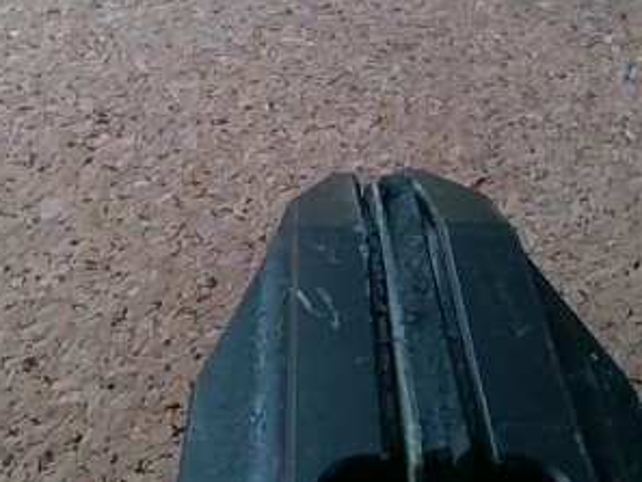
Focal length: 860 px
Now find how far the spot at (124, 262) is from the spot at (236, 446). In centimetres, please.
about 5.3 centimeters
How far from the camera would you say the spot at (236, 446) is (centimetres)?
about 6.7 centimeters
farther from camera: the spot at (18, 191) or the spot at (470, 195)?
the spot at (18, 191)
Find the depth of the spot at (465, 68). In centimetres, please.
about 14.5 centimeters
depth from camera for the spot at (37, 189)
In centimetres, please.
about 12.2 centimeters
What's the distance between the spot at (470, 195) and the spot at (18, 191) (centimetres)?
about 6.7 centimeters
Please estimate how far the spot at (37, 189) lies from the spot at (100, 260). In centimetres, please.
about 1.7 centimeters
